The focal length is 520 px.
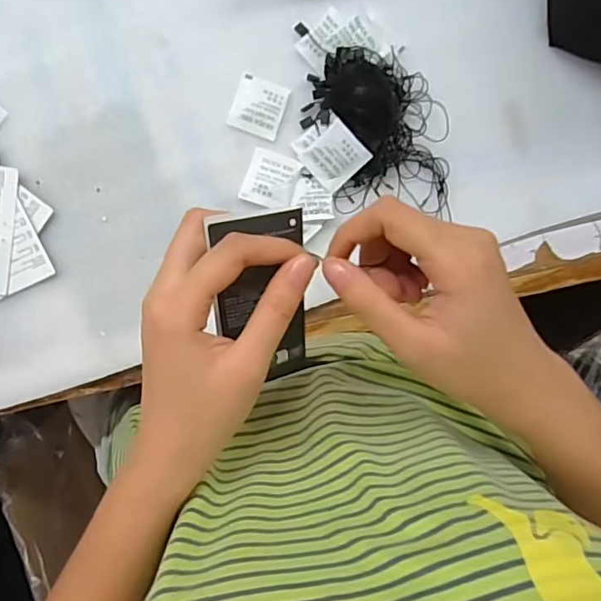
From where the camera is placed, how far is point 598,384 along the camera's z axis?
750 mm

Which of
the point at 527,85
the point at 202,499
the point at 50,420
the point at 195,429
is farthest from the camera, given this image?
the point at 50,420

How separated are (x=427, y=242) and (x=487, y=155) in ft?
0.765

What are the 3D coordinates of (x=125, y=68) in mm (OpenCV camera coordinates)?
(-139, -182, 394)

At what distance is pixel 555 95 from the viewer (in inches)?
16.88

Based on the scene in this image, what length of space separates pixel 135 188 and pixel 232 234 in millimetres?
201

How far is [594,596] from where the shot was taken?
0.203 meters

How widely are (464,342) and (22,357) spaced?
34.2 cm

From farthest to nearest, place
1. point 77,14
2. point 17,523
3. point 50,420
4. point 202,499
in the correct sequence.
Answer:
point 50,420
point 17,523
point 77,14
point 202,499

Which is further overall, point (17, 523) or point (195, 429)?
point (17, 523)

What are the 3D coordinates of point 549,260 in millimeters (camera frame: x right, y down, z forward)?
(203, -34, 452)

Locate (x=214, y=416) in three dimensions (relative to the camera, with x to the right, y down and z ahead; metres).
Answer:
(-0.041, 0.053, 0.243)

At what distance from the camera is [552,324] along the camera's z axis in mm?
622

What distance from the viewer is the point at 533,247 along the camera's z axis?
448 mm

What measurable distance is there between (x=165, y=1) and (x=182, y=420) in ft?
1.077

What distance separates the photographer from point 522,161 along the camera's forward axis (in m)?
0.436

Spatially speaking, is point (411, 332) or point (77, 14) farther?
point (77, 14)

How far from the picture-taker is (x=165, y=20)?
0.391 m

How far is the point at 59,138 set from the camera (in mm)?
393

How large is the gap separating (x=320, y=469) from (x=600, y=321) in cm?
48.0

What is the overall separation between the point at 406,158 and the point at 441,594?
304 millimetres

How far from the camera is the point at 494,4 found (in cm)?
41.2

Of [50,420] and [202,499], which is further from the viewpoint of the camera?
[50,420]
